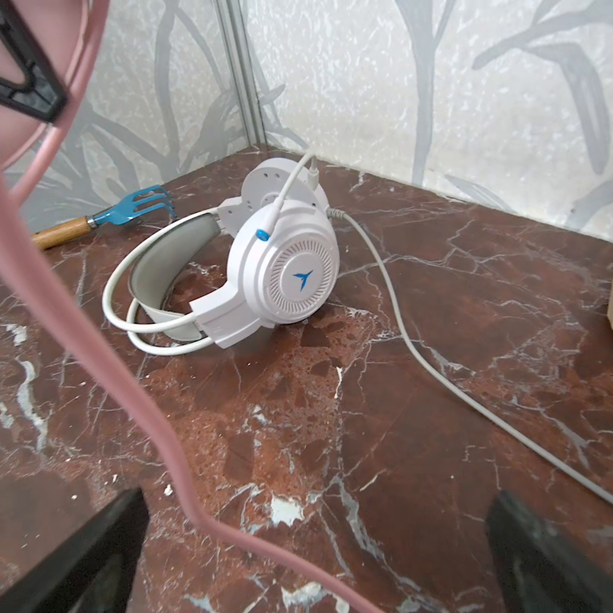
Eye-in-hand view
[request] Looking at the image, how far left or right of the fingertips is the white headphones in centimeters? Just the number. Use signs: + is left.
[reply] 2.0
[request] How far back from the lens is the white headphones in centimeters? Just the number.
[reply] 25.9
